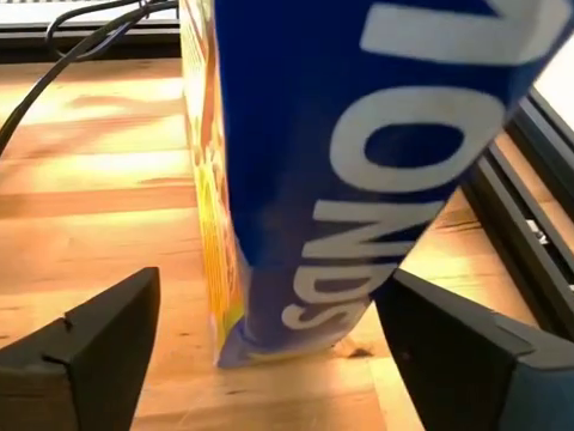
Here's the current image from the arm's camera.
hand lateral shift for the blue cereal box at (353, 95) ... Right: 0.004 meters.
